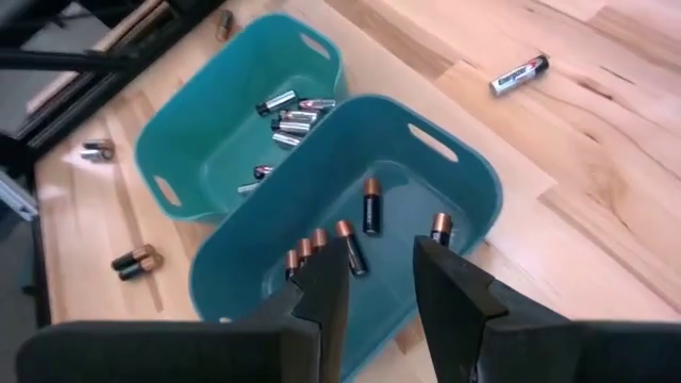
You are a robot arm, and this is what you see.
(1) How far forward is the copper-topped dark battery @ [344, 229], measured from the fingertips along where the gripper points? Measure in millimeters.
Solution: 172
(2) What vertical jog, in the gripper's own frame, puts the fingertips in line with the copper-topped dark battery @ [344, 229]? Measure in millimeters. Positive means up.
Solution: -76
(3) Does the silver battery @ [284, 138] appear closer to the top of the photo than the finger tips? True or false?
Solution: true
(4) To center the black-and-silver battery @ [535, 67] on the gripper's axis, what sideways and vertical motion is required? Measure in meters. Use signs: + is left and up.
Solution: (-0.155, 0.055)
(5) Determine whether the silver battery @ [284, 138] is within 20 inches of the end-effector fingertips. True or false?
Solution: true
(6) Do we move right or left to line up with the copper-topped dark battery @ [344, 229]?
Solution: left
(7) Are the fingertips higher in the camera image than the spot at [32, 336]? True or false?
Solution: true
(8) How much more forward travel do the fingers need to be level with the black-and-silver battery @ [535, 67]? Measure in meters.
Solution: 0.224
